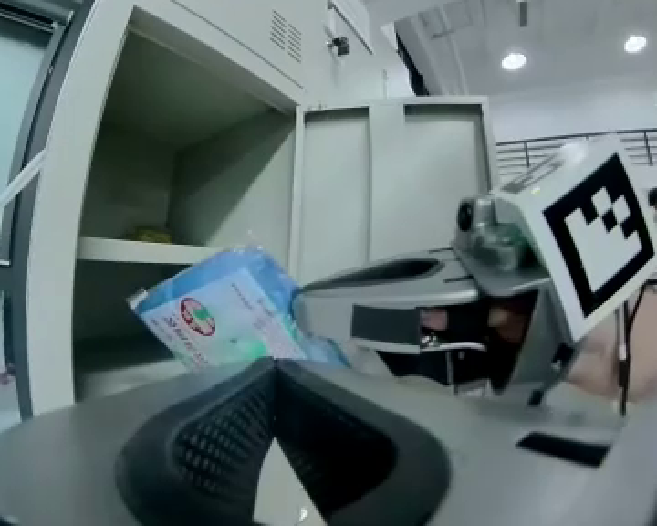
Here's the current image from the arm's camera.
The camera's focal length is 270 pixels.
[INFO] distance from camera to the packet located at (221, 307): 16.5 cm
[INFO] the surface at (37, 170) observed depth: 32.5 cm
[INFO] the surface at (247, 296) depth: 16.1 cm
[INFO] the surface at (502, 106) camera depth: 503.9 cm
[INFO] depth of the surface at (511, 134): 503.6 cm
